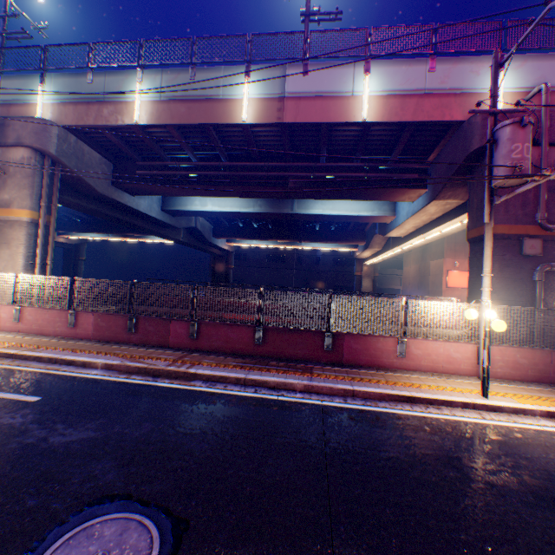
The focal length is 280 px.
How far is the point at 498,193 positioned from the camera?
995 centimetres

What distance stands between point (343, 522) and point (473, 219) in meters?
11.4

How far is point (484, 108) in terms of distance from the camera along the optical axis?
10.8 metres

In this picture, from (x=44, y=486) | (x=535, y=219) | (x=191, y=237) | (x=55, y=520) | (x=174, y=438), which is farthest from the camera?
(x=191, y=237)

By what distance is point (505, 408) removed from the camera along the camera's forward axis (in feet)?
21.1

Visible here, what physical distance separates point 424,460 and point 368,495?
4.70 ft

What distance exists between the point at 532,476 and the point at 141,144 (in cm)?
1831

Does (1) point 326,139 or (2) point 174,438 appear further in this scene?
(1) point 326,139

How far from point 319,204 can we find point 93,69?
1449 centimetres

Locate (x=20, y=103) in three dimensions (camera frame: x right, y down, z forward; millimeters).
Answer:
(-12458, -8424, 13445)

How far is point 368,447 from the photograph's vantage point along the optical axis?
186 inches

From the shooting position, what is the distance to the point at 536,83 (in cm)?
1056

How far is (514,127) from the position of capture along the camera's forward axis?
23.8 ft

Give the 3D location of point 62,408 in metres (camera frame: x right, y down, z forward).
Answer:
(-4.19, 2.55, 5.42)

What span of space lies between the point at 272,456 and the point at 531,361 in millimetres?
8650

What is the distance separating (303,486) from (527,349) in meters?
8.58

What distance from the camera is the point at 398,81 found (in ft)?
36.8

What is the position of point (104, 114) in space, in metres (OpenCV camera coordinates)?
(-8.02, -7.53, 12.86)

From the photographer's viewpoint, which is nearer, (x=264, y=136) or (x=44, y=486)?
(x=44, y=486)

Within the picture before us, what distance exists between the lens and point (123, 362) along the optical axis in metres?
7.79

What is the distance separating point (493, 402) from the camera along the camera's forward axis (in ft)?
21.5

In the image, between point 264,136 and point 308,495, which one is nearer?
point 308,495

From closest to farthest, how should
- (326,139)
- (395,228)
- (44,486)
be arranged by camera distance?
1. (44,486)
2. (326,139)
3. (395,228)
